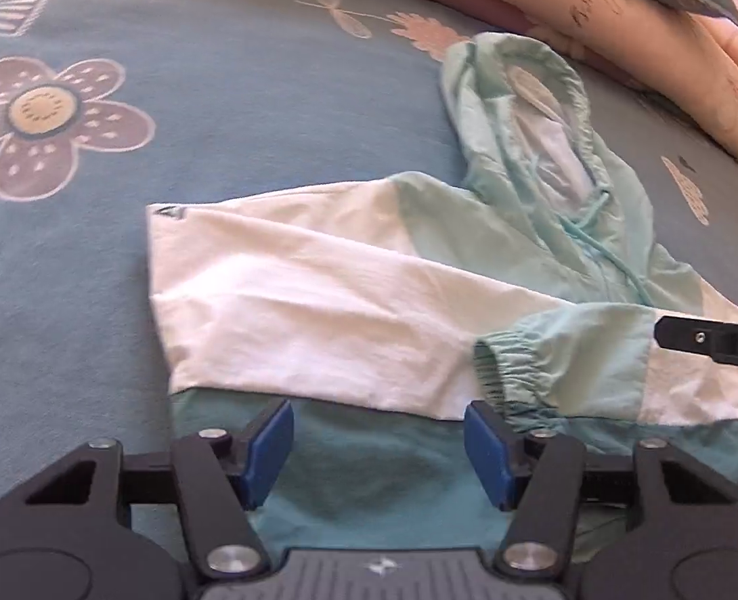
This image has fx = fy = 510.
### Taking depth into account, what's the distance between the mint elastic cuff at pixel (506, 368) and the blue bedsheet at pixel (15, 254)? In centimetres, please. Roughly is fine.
28

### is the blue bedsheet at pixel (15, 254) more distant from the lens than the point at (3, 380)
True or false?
true

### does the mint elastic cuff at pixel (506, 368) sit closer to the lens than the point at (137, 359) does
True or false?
false

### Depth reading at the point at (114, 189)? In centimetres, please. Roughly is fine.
28

